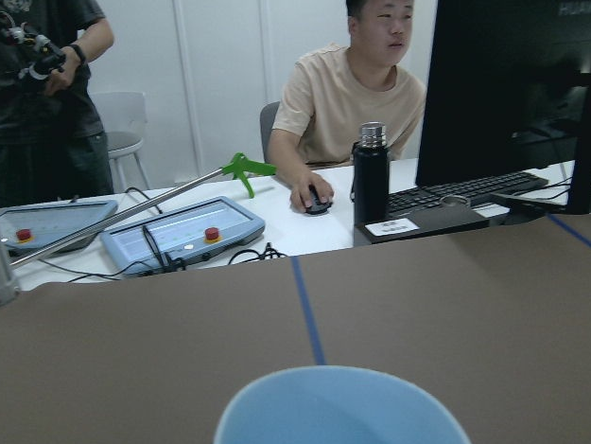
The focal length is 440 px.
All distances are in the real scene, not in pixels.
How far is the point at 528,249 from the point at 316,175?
57.0cm

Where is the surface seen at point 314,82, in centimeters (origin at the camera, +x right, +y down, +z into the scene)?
(5.6, -41.4, 129.4)

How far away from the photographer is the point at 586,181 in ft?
2.389

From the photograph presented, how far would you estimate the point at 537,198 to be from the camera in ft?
3.175

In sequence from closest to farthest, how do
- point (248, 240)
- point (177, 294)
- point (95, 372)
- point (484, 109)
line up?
point (95, 372)
point (177, 294)
point (484, 109)
point (248, 240)

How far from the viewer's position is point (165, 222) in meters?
0.953

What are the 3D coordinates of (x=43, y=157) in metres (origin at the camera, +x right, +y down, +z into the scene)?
(-0.823, -0.210, 1.415)

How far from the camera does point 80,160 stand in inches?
57.80

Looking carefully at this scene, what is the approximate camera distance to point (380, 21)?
44.56 inches

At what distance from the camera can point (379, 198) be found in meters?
0.815

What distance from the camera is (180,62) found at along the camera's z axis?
217.5 centimetres

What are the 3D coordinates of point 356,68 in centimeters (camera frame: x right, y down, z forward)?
(17.7, -44.8, 127.1)

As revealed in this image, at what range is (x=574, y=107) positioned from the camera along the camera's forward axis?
2.513 feet

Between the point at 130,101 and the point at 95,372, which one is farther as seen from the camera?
the point at 130,101

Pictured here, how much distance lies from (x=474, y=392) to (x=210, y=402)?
0.234 meters

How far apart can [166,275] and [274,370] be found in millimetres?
251

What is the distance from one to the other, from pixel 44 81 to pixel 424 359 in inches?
52.39

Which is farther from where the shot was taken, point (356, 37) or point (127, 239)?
point (356, 37)

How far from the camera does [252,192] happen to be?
1130mm

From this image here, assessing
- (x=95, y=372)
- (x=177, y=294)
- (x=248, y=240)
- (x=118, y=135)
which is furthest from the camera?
(x=118, y=135)

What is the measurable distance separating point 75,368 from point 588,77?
0.854 m

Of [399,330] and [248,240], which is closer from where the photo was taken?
[399,330]

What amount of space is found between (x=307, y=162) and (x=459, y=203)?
0.633 metres
